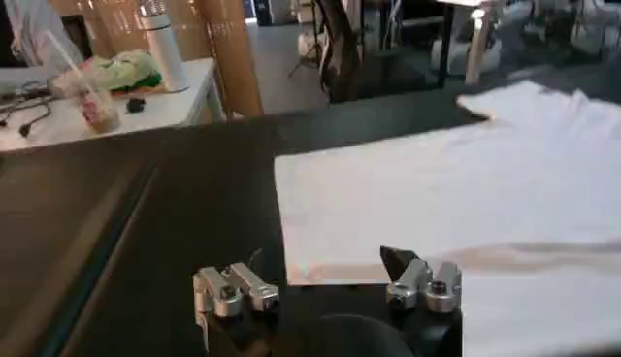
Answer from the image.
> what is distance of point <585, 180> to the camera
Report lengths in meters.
0.401 m from the camera.
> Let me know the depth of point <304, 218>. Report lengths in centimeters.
Point <304, 218> sits about 41.2 cm away.
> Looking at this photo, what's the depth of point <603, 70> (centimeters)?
Roughly 65.5 cm from the viewpoint.
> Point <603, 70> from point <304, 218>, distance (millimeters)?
Estimated: 711 mm.
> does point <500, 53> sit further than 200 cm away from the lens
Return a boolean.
true
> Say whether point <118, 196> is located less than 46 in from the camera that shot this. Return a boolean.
true
